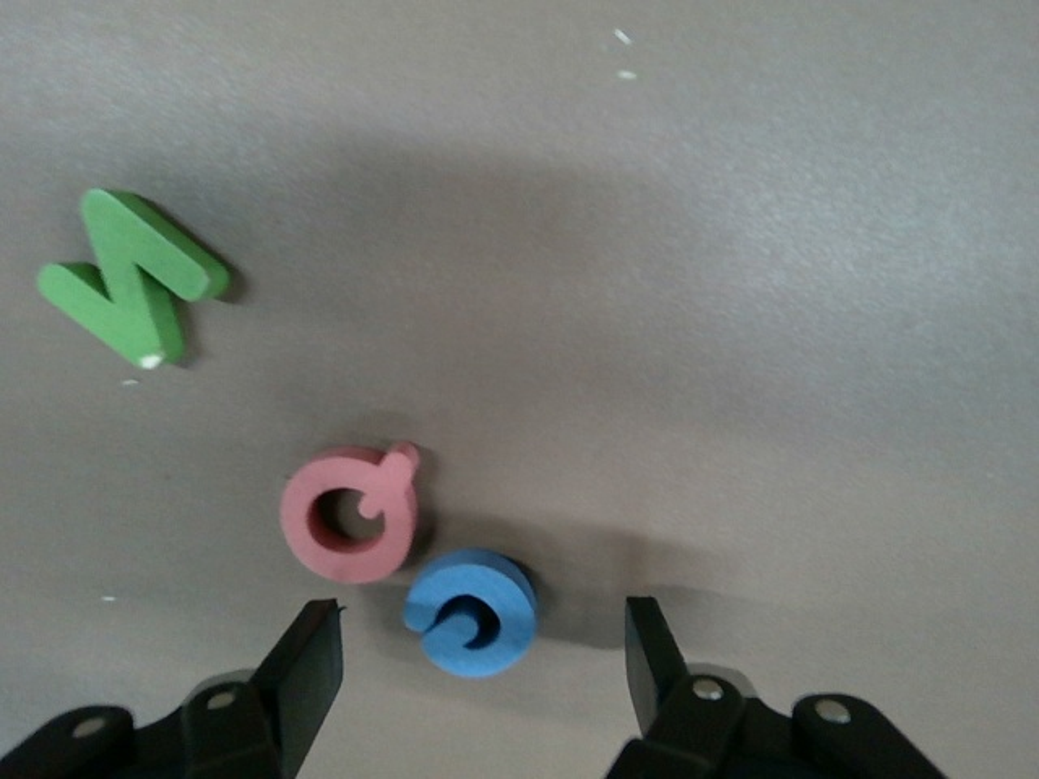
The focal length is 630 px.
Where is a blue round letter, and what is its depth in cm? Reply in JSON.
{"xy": [471, 607], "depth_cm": 15.5}
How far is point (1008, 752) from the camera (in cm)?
16.1
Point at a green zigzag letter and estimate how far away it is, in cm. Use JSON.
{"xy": [127, 296], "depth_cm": 14.0}
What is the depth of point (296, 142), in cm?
13.6
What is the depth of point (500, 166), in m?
0.134
